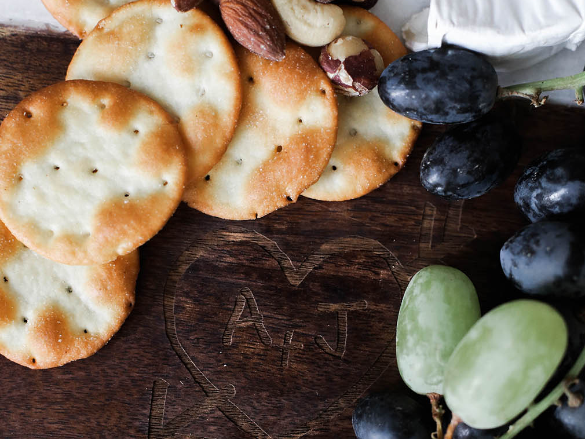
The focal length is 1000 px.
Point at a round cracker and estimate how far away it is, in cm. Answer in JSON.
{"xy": [367, 125], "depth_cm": 30.0}
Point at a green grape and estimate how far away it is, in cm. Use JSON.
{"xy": [432, 324], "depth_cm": 26.9}
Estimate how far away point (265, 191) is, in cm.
29.5
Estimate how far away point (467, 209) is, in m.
0.31
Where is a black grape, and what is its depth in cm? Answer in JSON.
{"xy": [440, 84], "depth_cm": 26.9}
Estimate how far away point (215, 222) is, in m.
0.31
